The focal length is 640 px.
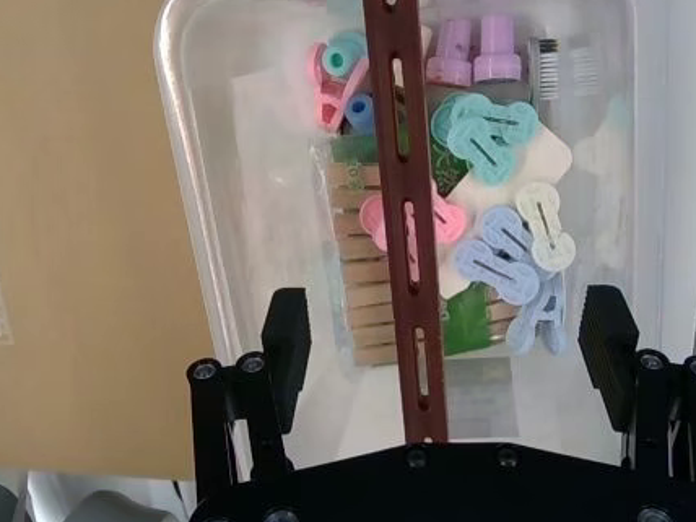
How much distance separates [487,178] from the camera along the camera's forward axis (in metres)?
0.362

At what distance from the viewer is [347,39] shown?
363 mm

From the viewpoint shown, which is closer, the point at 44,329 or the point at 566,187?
the point at 566,187

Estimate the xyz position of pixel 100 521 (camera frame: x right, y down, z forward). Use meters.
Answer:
(-0.228, 0.240, 0.615)

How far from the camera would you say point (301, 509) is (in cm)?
11.5

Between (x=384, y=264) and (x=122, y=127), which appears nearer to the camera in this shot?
(x=384, y=264)

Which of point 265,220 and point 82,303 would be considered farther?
point 82,303

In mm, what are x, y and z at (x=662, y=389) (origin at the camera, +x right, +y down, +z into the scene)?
(72, 30, 142)

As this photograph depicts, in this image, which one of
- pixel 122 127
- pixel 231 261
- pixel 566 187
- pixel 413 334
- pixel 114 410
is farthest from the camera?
pixel 114 410

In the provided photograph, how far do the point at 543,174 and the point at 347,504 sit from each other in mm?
296

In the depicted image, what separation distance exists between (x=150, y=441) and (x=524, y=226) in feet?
1.248

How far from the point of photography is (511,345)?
398mm

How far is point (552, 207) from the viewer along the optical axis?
0.366 m

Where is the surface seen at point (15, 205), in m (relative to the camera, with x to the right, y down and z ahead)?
(-0.256, -0.043, 0.512)

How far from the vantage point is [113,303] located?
0.526 m

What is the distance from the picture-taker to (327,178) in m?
0.389

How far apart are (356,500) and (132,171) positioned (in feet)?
1.356

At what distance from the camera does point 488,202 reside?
374 millimetres

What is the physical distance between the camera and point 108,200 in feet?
1.622

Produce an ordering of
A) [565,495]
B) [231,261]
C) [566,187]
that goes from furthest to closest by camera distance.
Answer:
1. [566,187]
2. [231,261]
3. [565,495]

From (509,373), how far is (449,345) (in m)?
0.043

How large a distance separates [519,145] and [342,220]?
114mm
